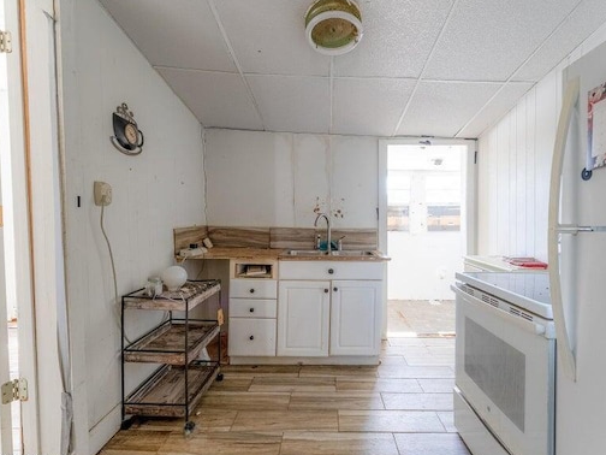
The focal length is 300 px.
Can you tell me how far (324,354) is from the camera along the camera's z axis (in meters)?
2.45

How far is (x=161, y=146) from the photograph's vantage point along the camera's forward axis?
2276 millimetres

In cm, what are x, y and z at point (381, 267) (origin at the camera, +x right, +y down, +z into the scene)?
(65, 33, 242)

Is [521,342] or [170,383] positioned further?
[170,383]

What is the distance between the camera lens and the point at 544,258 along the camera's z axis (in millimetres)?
1925

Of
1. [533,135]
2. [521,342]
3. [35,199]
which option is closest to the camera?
[521,342]

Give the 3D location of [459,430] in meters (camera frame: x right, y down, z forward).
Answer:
(0.85, 1.09, 1.56)

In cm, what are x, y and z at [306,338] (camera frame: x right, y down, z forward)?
(4, 90, 246)

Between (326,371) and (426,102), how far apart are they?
229 centimetres

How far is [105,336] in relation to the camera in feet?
5.59

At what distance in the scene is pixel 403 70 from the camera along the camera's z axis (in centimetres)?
197

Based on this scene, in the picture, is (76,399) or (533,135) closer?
(76,399)

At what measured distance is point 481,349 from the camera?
132cm

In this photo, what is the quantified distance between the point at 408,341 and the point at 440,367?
569mm

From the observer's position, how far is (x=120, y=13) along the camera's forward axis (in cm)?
173

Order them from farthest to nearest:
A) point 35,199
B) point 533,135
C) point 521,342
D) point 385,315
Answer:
point 385,315 > point 533,135 > point 35,199 > point 521,342

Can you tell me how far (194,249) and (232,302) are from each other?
1.76 feet

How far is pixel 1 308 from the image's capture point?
1.49 meters

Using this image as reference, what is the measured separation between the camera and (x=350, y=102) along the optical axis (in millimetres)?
2416

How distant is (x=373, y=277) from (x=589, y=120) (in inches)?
71.0

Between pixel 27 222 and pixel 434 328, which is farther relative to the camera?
pixel 434 328

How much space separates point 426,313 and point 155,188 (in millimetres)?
3340

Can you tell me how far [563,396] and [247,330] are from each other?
208 centimetres
